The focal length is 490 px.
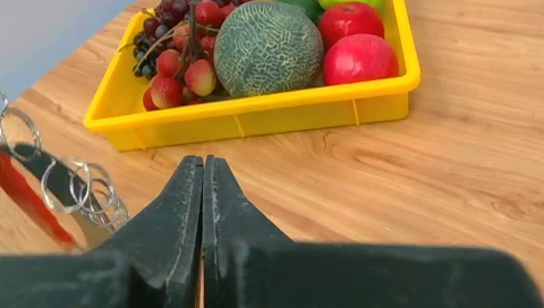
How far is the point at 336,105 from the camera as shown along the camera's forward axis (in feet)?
1.649

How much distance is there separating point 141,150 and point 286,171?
7.51 inches

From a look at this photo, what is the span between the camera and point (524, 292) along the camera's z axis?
1.42 inches

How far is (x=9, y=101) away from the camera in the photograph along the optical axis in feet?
2.558

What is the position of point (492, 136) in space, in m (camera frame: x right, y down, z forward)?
(0.202, -0.018, 0.483)

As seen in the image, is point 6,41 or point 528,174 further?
point 6,41

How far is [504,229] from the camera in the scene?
16.56 inches

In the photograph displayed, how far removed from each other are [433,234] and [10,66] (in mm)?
700

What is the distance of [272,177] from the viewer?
51.1cm

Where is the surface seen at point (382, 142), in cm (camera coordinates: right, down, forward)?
(10.8, -1.3, 50.8)

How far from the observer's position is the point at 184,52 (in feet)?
1.779

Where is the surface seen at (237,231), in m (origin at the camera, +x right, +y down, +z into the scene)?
(-0.006, 0.014, 0.089)

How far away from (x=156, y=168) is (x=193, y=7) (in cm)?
18.9

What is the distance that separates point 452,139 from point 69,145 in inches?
18.20

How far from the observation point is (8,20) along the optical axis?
0.738 metres

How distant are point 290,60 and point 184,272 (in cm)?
43.7

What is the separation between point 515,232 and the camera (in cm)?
41.7

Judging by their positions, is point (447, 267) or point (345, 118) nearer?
point (447, 267)

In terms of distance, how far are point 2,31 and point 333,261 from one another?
0.858 metres

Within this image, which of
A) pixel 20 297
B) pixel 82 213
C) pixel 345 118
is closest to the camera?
pixel 20 297

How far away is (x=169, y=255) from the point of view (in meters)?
0.075

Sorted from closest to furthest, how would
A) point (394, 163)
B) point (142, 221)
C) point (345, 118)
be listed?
point (142, 221) < point (394, 163) < point (345, 118)

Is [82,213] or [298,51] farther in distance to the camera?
[298,51]
